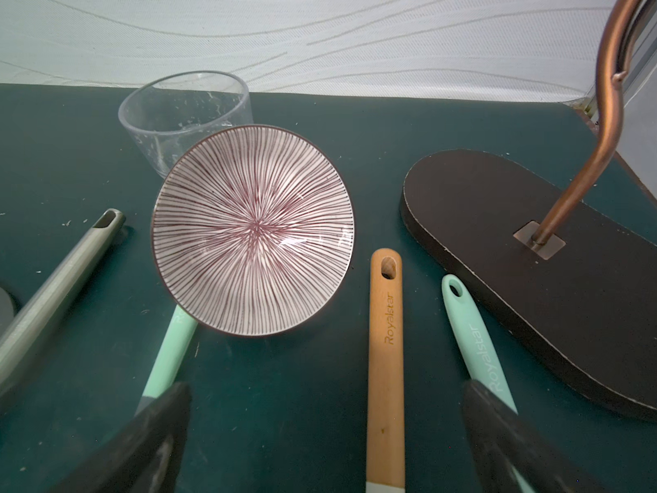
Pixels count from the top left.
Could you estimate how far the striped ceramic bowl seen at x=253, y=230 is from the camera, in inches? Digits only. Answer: 6.9
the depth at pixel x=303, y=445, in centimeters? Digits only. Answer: 14.8
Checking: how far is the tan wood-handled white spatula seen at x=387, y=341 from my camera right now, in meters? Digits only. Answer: 0.165
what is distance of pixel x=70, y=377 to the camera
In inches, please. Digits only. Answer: 6.6
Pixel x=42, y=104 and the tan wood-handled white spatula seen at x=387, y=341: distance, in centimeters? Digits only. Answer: 54.2
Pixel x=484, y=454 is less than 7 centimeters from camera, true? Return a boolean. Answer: false
